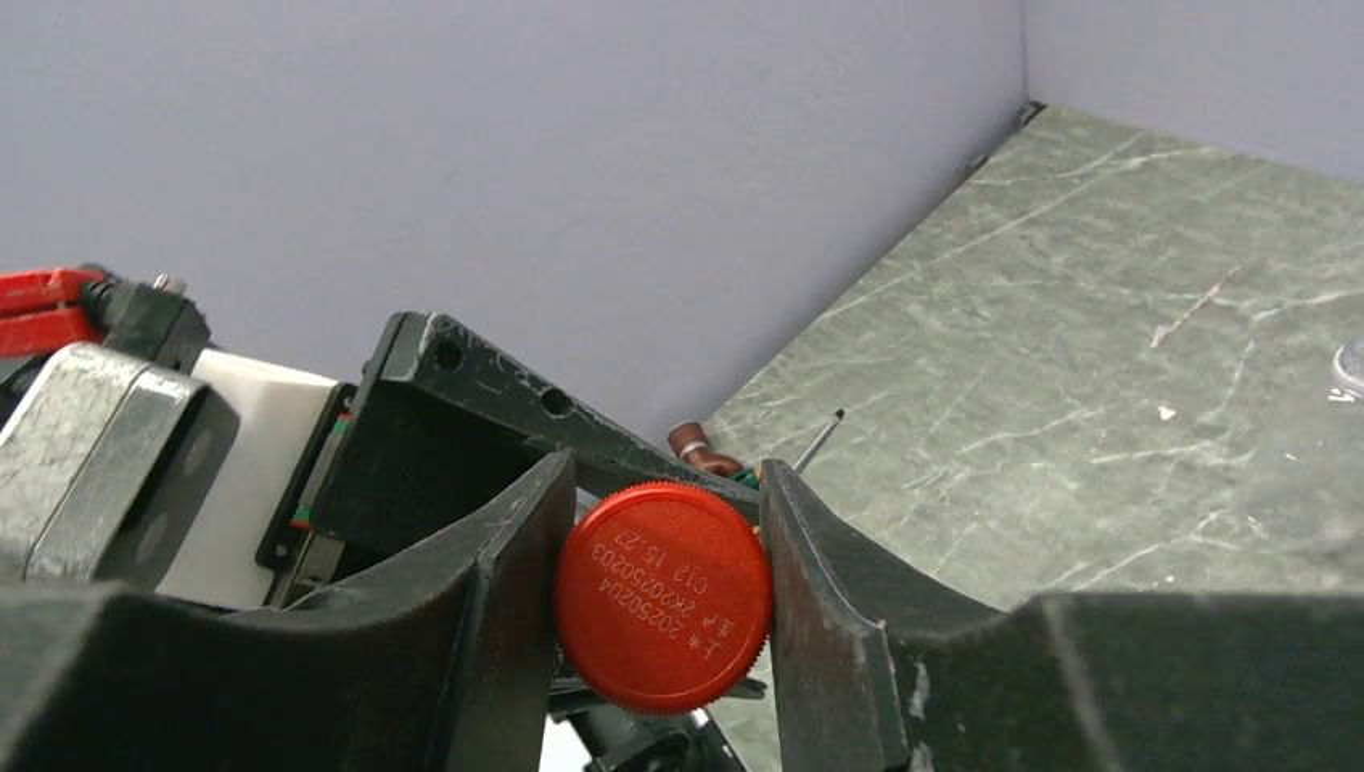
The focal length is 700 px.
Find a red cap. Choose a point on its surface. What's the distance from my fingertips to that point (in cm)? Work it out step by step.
Where the fingertips would meet: pixel (667, 470), depth ~ 14.9 cm
Red cap: pixel (665, 574), depth ~ 11.5 cm
Ahead = object depth - fingertip depth = 11.5 - 14.9 = -3.4 cm
Right of the fingertips ~ 0.1 cm
Down from the fingertips ~ 1.3 cm
Total distance = sqrt(ahead**2 + right**2 + down**2) = sqrt((-3.4)**2 + 0.1**2 + 1.3**2) = 3.6 cm
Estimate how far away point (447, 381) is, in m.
0.179
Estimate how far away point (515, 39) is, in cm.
50.0
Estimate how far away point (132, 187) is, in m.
0.428
